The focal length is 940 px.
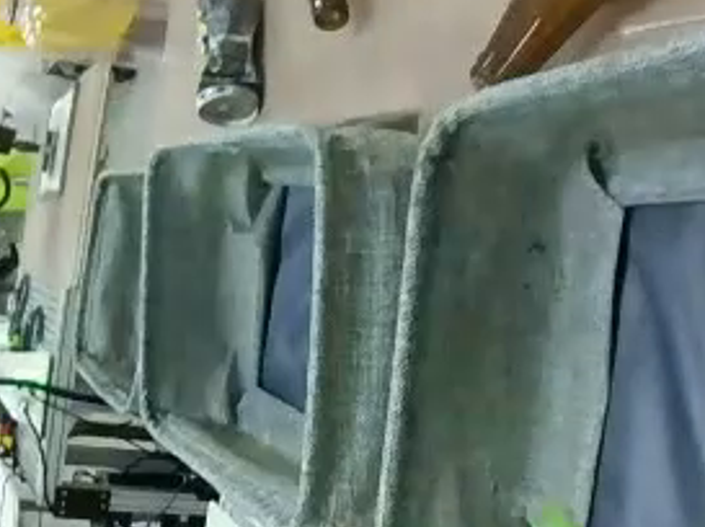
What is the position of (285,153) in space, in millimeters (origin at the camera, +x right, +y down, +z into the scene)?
(-43, -71, 606)

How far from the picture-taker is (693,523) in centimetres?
33.4

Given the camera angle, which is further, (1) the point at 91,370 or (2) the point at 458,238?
(1) the point at 91,370

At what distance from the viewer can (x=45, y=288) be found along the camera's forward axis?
2664 millimetres

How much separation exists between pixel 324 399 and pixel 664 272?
0.18 metres

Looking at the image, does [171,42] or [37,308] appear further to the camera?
[37,308]

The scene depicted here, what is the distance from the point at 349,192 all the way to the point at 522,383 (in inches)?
4.99

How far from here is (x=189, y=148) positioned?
0.67 meters

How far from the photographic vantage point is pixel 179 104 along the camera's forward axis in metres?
1.06

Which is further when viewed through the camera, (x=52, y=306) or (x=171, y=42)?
(x=52, y=306)

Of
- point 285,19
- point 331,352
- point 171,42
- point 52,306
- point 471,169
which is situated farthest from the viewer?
point 52,306

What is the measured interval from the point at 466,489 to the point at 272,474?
0.20 metres

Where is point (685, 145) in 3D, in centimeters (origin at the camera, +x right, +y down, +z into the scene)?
(13.3, -4.6, 35.5)

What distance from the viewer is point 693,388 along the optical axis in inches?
13.66

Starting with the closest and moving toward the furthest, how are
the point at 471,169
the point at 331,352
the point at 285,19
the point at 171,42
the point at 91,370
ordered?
the point at 471,169, the point at 331,352, the point at 285,19, the point at 91,370, the point at 171,42

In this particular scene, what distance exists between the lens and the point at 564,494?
397 mm

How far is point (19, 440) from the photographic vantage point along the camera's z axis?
2677 mm

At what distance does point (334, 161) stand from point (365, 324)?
0.270ft

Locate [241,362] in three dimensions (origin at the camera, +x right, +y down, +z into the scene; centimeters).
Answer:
(-8.7, 7.9, 73.5)

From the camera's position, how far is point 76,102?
2.48 metres

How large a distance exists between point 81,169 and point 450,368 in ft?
7.21

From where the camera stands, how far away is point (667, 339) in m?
0.36

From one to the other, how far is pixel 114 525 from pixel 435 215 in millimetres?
2182
